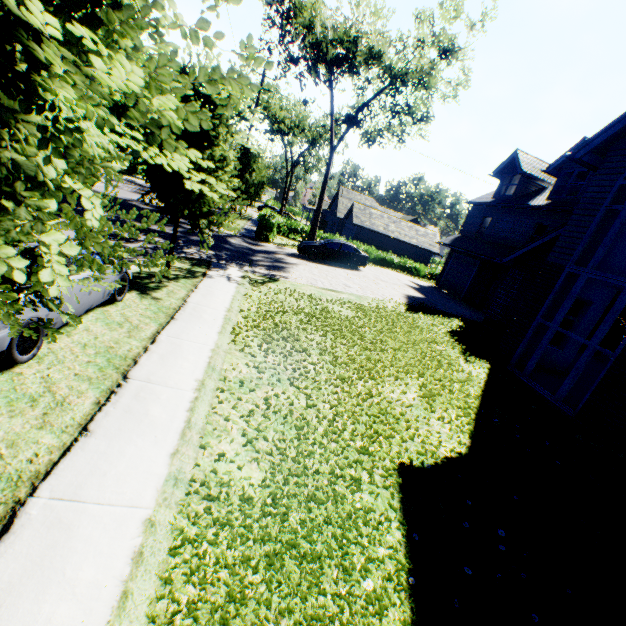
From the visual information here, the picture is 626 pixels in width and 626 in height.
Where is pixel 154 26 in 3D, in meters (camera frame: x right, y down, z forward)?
(-1.21, -2.19, 2.46)

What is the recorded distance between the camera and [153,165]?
25.4 ft

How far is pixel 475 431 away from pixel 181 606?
6099mm

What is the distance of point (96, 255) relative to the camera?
6.59 metres

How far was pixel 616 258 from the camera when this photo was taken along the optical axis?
10814mm

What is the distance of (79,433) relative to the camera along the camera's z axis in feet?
13.6

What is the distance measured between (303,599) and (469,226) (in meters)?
26.3

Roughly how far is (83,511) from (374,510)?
11.6 feet

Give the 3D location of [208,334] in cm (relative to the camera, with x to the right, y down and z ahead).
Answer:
(-252, 52, 775)

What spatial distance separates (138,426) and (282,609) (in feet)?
9.52

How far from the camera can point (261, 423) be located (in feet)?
18.2

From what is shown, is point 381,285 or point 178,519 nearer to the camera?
point 178,519

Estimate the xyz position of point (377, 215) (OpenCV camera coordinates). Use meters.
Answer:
(7.64, -11.53, 37.84)

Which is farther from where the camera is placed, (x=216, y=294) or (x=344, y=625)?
(x=216, y=294)

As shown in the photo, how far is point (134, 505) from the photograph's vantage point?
3537 mm

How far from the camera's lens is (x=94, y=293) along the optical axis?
21.1 ft

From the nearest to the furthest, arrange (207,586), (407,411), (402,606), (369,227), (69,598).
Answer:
(69,598) → (207,586) → (402,606) → (407,411) → (369,227)

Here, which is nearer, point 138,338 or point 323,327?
point 138,338

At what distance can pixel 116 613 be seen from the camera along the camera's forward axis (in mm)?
2683

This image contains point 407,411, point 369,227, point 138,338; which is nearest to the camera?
point 138,338

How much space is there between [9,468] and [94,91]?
415 centimetres

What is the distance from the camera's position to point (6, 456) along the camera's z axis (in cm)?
357

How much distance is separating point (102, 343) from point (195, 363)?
1698 millimetres
